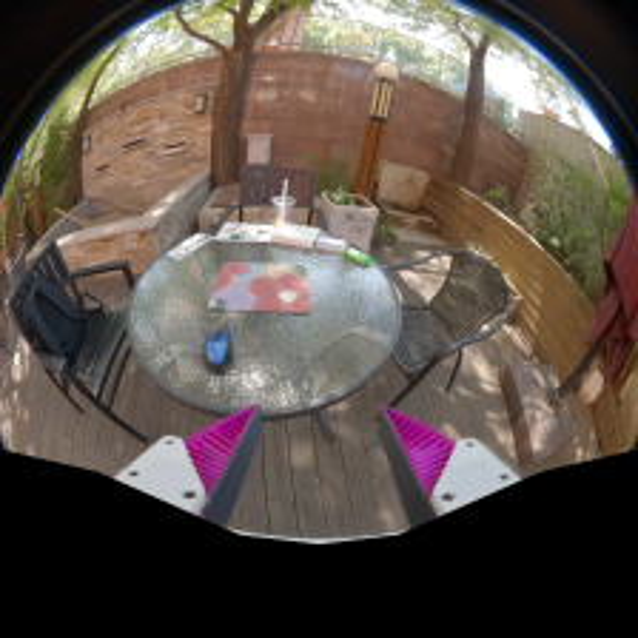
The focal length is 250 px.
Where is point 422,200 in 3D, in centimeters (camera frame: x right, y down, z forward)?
(169.3, -192.2, 350.5)

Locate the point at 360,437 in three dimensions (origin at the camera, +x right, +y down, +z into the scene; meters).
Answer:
(0.193, 0.562, 1.074)

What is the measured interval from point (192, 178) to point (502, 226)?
380.5 centimetres

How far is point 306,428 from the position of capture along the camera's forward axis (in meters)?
1.078

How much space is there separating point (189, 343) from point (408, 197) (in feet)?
13.053

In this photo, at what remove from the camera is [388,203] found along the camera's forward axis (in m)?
3.533

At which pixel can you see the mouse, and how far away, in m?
[215,348], 0.454 m

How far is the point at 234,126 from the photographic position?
2490mm

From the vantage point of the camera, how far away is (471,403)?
129.6cm

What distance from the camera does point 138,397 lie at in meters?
1.003

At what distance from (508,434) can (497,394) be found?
32.5 centimetres

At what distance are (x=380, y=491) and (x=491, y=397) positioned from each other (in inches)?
40.86

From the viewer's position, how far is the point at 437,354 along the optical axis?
0.830m

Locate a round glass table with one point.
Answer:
(314, 357)

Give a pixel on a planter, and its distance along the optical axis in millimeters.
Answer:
(346, 212), 1942 millimeters

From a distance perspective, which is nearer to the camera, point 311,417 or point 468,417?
point 311,417

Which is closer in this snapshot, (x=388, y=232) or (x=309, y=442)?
(x=309, y=442)

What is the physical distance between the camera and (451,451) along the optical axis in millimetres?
91

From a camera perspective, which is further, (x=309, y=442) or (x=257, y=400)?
(x=309, y=442)

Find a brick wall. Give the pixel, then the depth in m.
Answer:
(286,115), 2.545 m

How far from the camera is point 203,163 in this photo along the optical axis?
2677mm
